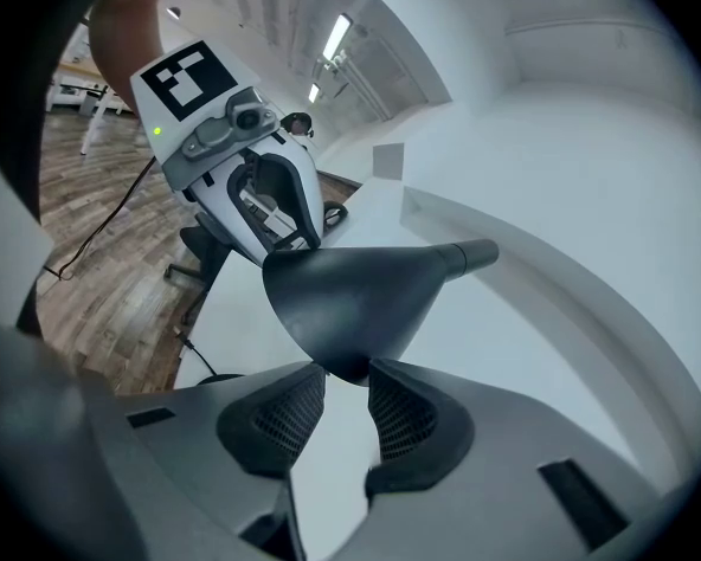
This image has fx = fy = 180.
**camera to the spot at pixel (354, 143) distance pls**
2754mm

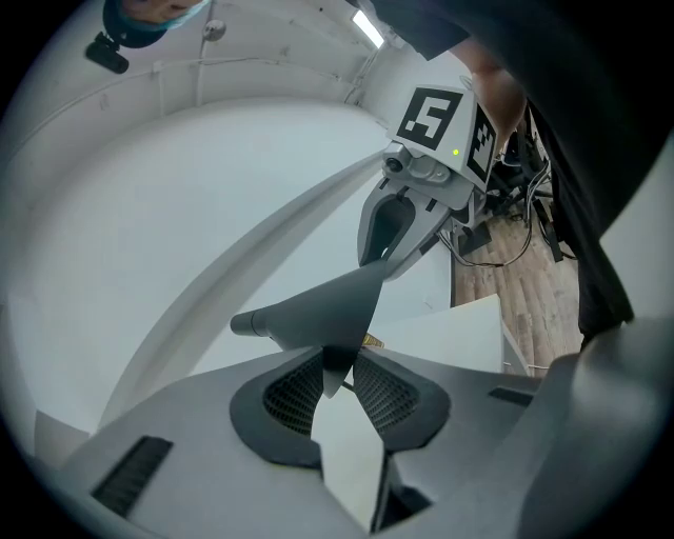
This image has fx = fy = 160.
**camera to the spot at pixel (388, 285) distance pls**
981mm

